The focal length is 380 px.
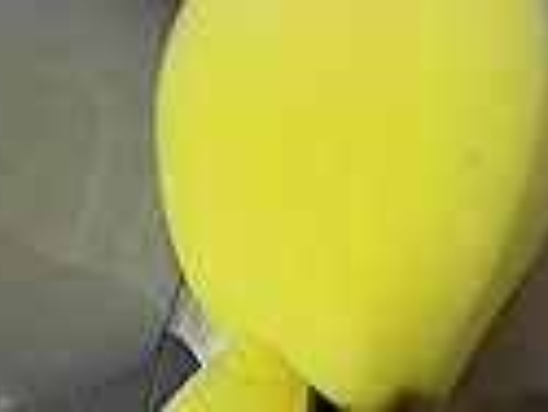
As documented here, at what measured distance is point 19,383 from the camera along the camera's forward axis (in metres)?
0.280

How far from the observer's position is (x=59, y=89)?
0.792ft

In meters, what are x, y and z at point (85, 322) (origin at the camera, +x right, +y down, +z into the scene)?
(-0.140, 0.086, 0.288)

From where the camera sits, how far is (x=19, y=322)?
0.261m

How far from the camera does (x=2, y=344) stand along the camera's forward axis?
0.260 meters

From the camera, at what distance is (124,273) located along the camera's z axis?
0.295 metres

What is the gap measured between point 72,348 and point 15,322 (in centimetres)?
4.8

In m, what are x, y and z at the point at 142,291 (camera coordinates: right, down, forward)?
(-0.104, 0.068, 0.306)

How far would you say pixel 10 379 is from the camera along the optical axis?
0.274 metres

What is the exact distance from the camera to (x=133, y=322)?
0.310m

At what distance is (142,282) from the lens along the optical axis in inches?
12.00

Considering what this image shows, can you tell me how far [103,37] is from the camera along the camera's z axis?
0.254 metres

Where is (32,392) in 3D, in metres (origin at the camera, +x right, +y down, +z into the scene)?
(-0.181, 0.140, 0.291)
